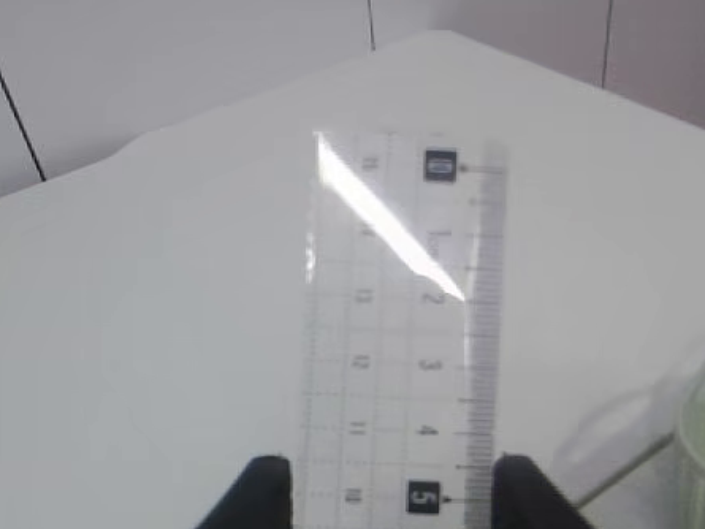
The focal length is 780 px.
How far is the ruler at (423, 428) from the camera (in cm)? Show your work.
Actual span ≈ 2.9 cm
Edges: (303, 421), (491, 433)
Span in the image = √((491 - 303)² + (433 - 421)²) = 188 px
Distance from the camera = focal length × actual span / span in the image = 780 × 2.9 / 188 = 12.0 cm
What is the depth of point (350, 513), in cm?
11.9
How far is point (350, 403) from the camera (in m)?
0.12
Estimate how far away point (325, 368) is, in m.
0.12
